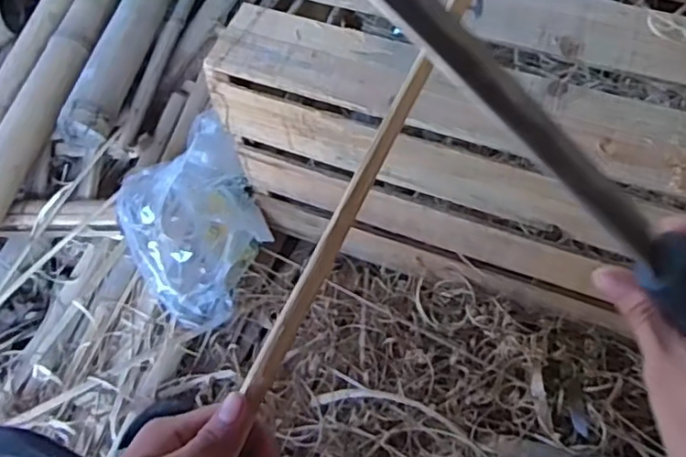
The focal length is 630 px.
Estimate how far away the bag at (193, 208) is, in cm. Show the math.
Endpoints: (151, 166), (228, 322)
Actual span ≈ 23.7 cm
Apparent span = √((228 − 151)² + (322 − 166)²) = 174 px
Depth = focal length × actual span ÷ apparent span = 630 × 23.7 ÷ 174 = 85.8 cm
